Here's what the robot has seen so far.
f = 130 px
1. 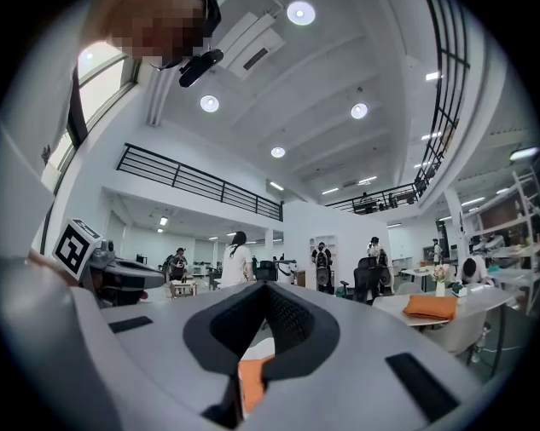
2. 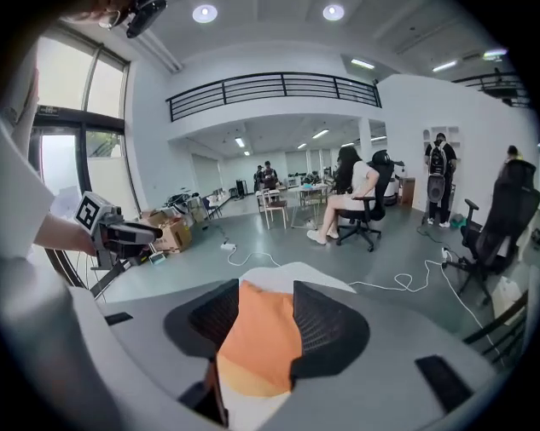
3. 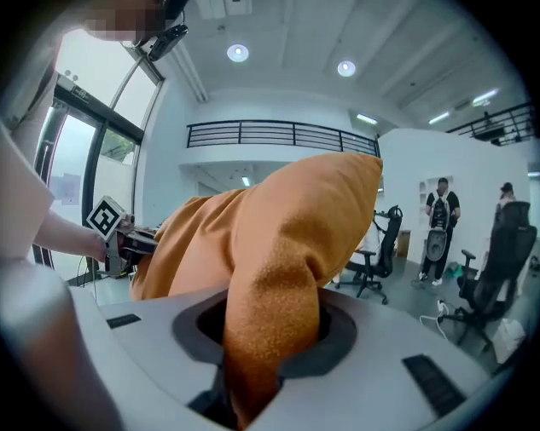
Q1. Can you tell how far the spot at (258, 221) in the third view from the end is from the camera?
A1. 16.1 ft

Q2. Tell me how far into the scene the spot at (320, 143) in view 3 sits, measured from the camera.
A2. 11.5 ft

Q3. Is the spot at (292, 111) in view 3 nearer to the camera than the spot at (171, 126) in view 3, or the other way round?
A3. the spot at (171, 126) in view 3

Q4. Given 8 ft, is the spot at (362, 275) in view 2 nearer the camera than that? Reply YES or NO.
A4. YES

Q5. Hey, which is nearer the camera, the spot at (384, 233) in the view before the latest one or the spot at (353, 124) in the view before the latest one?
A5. the spot at (384, 233) in the view before the latest one

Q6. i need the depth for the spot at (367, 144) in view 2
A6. 9.7 ft

